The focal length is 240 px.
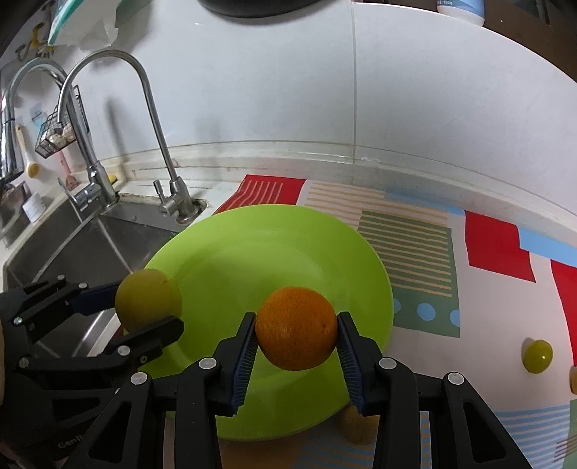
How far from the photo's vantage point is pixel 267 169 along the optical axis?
32.9 centimetres

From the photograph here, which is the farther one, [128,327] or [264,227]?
[264,227]

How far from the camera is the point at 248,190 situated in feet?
1.012

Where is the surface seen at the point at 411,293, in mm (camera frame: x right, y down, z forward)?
(103, 48, 177)

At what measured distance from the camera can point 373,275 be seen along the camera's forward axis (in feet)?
0.575

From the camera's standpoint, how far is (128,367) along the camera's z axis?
0.270 ft

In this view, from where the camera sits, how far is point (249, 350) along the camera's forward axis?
0.086 metres

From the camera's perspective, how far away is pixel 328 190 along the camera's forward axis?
11.42 inches

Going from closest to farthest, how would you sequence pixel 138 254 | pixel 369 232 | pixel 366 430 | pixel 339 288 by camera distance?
pixel 366 430 → pixel 339 288 → pixel 369 232 → pixel 138 254

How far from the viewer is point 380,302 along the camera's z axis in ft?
0.512

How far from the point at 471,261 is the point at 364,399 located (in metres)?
0.215

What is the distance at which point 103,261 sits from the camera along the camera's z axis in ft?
0.959

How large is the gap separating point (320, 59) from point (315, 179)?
0.518 feet

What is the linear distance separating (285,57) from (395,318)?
11.76 inches

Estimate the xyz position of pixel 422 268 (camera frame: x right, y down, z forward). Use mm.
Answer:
(125, 30, 195)

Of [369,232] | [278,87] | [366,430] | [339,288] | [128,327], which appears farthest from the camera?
[278,87]

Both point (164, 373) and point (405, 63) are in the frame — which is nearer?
point (164, 373)

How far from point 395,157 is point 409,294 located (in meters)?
0.172

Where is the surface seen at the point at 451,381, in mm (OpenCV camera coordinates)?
(54, 47, 53)

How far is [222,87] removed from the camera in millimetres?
281

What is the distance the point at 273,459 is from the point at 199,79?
0.427 m

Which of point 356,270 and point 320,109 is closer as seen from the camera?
point 356,270

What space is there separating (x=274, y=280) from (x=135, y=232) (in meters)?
0.275
